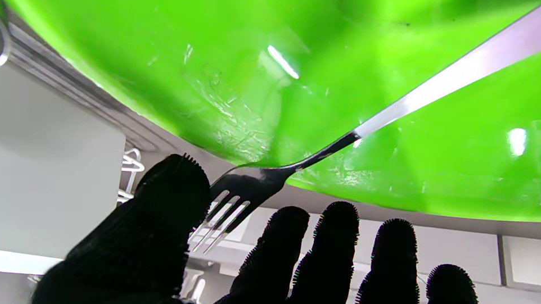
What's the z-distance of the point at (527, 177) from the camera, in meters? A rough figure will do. 0.10 meters
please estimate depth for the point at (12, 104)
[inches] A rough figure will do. 6 inches
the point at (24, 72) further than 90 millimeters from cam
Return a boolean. true
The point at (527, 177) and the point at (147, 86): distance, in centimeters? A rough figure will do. 13 centimeters
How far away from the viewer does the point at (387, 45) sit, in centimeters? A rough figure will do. 10 centimeters
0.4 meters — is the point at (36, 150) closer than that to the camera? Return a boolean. true
